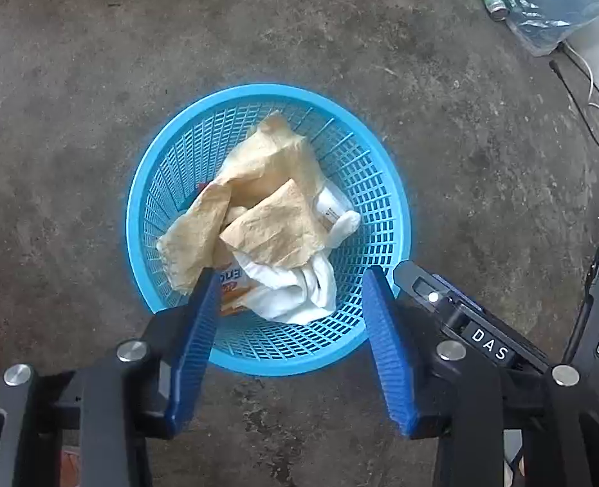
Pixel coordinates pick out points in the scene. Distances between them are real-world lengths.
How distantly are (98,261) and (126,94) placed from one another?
0.23 metres

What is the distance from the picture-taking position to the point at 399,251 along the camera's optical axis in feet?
1.20

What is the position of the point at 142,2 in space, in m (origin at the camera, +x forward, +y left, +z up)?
(0.504, 0.250, 0.369)

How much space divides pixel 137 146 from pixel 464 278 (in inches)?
22.33

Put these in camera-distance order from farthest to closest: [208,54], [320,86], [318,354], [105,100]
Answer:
[320,86], [208,54], [105,100], [318,354]

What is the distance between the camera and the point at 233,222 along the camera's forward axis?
339 mm

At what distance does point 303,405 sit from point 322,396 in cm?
3.0

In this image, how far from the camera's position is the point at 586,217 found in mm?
824

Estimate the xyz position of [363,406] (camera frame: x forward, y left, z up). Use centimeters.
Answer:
(57.4, -9.7, -25.5)

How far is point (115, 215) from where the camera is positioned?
0.48 m

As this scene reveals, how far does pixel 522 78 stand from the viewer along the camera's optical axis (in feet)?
2.56

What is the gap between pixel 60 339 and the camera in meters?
0.44

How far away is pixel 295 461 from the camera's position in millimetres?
532

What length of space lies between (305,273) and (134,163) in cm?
28.4

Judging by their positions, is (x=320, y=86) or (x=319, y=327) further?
(x=320, y=86)

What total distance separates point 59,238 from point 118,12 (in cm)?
35.4

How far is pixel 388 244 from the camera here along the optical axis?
0.38 metres

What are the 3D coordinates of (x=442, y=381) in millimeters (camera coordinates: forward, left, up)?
(79, -31, -31)

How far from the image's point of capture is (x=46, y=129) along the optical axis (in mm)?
448

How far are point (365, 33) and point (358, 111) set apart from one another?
0.546 feet

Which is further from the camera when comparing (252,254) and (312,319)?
(312,319)

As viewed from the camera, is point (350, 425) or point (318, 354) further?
point (350, 425)

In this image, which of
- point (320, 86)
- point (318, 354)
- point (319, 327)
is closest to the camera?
point (318, 354)
